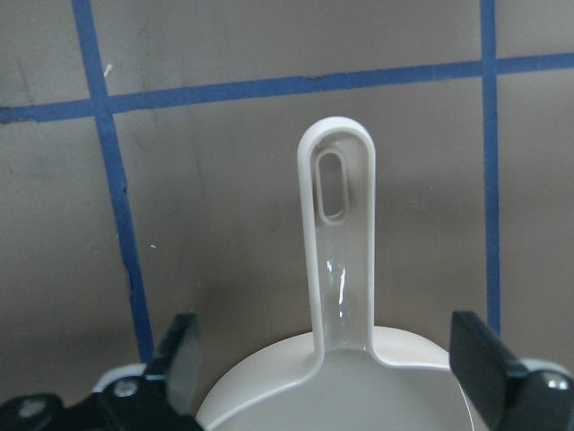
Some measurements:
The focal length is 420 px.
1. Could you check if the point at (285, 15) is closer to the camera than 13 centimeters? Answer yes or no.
No
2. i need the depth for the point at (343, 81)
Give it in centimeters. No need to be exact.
26 centimeters
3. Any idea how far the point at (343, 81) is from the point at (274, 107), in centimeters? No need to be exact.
4 centimeters
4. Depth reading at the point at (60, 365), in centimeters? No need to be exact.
27 centimeters
